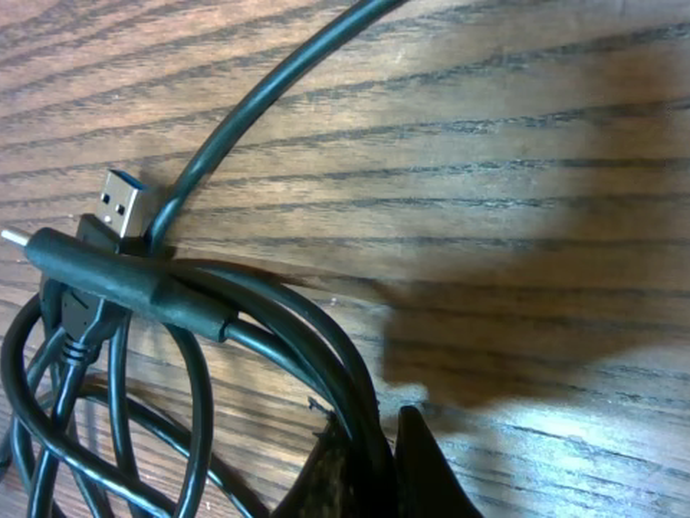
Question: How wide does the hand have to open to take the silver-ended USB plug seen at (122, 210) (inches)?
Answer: It's about 0.5 inches across.

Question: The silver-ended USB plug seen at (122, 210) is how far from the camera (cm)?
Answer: Somewhere near 11.5 centimetres.

